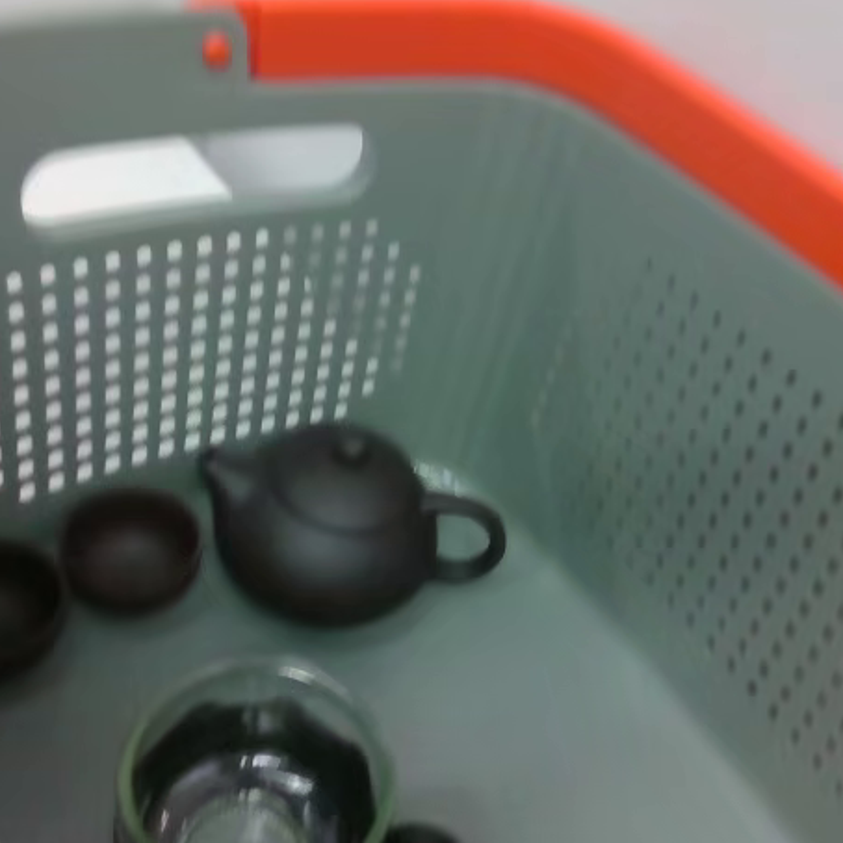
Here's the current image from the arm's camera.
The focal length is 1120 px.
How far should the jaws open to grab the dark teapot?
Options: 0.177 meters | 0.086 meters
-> 0.086 meters
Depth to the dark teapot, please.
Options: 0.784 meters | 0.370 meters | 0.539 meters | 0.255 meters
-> 0.370 meters
